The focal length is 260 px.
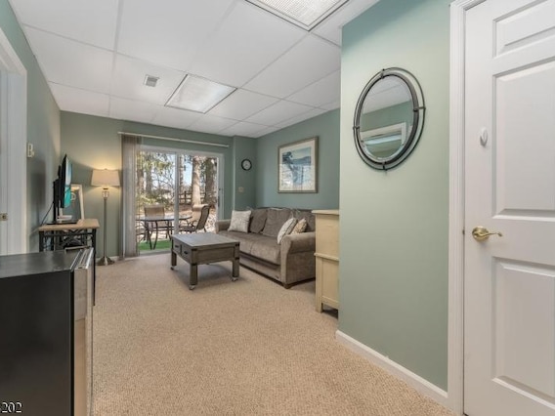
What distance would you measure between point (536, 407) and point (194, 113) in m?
4.52

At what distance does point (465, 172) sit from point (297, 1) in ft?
5.07

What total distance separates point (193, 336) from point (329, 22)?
2.63 metres

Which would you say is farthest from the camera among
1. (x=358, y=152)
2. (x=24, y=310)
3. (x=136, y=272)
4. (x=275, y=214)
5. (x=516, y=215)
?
(x=275, y=214)

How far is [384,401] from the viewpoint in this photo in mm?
1436

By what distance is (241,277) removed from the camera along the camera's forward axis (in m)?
3.61

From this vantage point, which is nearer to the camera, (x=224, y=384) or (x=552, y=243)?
(x=552, y=243)

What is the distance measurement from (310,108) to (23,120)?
10.4 ft

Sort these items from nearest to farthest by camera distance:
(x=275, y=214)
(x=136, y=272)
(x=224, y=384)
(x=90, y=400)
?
(x=90, y=400) < (x=224, y=384) < (x=136, y=272) < (x=275, y=214)

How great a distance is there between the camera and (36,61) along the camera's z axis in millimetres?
2593

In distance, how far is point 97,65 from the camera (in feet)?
8.76

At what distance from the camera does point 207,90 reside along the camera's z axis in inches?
128

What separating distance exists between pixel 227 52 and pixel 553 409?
10.1ft

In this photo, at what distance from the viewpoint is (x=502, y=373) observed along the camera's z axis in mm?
1226

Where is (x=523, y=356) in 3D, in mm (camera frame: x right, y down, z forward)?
(1106, 670, 1166)

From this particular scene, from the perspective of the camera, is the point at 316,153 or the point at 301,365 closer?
the point at 301,365

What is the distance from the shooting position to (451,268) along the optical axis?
4.49 ft

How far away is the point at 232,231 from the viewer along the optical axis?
4.78 m

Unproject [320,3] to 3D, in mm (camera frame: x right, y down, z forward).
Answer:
(292, -1399, 1791)

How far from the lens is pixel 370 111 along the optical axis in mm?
1812

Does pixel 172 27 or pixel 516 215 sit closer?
pixel 516 215

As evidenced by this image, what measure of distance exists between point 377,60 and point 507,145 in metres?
0.97

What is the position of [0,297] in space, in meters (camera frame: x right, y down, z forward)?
(-0.76, 0.24, 0.73)
